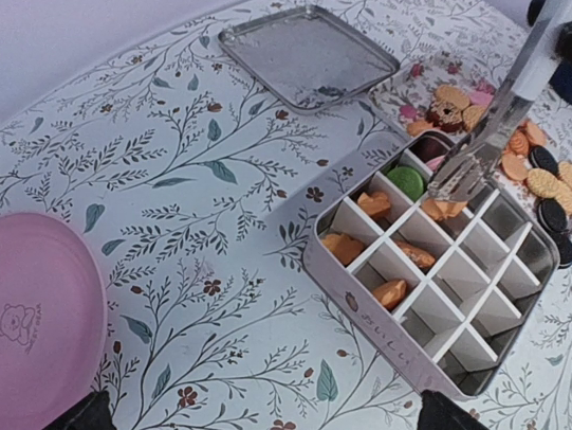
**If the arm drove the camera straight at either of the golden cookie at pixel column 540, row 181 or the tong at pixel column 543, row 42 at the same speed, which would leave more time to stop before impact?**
The golden cookie.

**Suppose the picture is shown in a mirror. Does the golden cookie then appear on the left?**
Yes.

